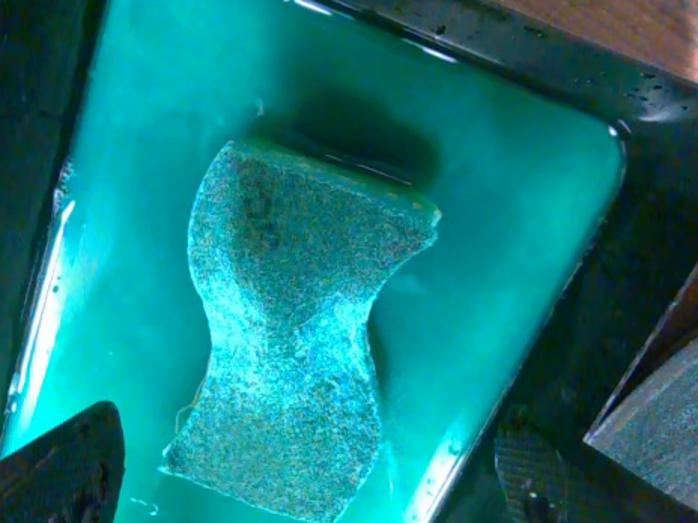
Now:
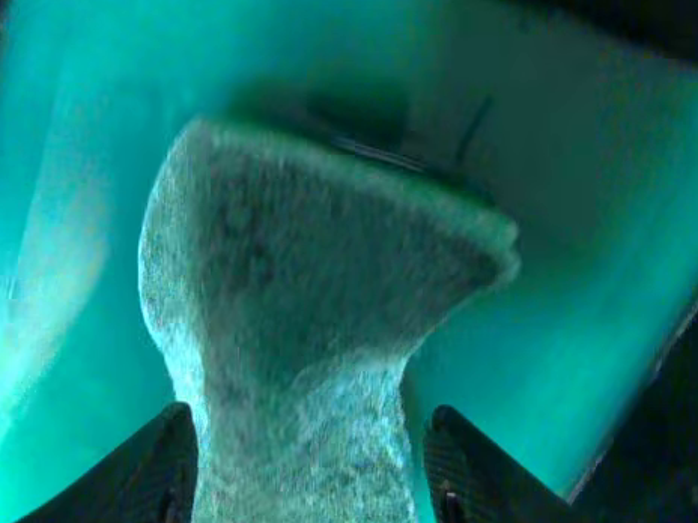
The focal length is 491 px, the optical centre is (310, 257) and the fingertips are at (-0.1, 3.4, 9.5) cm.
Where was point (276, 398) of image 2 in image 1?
[280, 325]
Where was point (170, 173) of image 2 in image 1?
[212, 176]
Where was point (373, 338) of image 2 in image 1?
[346, 285]
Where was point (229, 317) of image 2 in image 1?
[249, 272]
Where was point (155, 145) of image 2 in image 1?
[196, 155]
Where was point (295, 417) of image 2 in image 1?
[293, 338]
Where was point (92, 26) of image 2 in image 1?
[152, 73]
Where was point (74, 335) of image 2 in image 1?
[132, 282]
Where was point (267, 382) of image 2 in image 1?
[274, 314]
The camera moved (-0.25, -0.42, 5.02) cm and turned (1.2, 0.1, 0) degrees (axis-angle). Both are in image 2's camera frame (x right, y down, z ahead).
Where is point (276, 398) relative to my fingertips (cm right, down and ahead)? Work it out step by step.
In image 1: (280, 325)
Lens distortion: small
Corrected for the turn = (280, 325) rotated by (-1.2, -0.1, 0) degrees = (279, 336)
Disparity in y = 336 − 398 = -62 px
Pixels from centre = 336 − 257 = 79 px
Depth = (focal length × move down − pixels from centre × move ahead) / disparity = (491 × (-0.42) − 79 × 5.02) / (-62) = (-206.22 − 396.58) / (-62) = -602.8 / (-62) = 9.7 cm
Right of the camera = (x − centre x) × depth / focal length = (276 − 310) × 9.7 / 491 = -0.7 cm
Down from the camera = (y − centre y) × depth / focal length = (398 − 257) × 9.7 / 491 = 2.8 cm
From the fingertips = (right, down, depth) − fingertips = (-0.7, 2.8, 9.7) − (-0.1, 3.4, 9.5) = (-0.6, -0.6, 0.2) cm
Between the fingers? yes
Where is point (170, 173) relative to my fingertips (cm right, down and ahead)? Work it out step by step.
In image 1: (212, 176)
Lens distortion: small
Corrected for the turn = (212, 176) rotated by (-1.2, -0.1, 0) degrees = (211, 187)
Disparity in x = 211 − 170 = 41 px
Pixels from centre = 211 − 310 = -99 px
Depth = (focal length × move right − pixels from centre × move ahead) / disparity = (491 × (-0.25) − (-99) × 5.02) / 41 = (-122.75 − (-496.98)) / 41 = 374.23 / 41 = 9.1 cm
Right of the camera = (x − centre x) × depth / focal length = (170 − 310) × 9.1 / 491 = -2.6 cm
Down from the camera = (y − centre y) × depth / focal length = (173 − 257) × 9.1 / 491 = -1.6 cm
From the fingertips = (right, down, depth) − fingertips = (-2.6, -1.6, 9.1) − (-0.1, 3.4, 9.5) = (-2.5, -5.0, -0.4) cm
Between the fingers? no
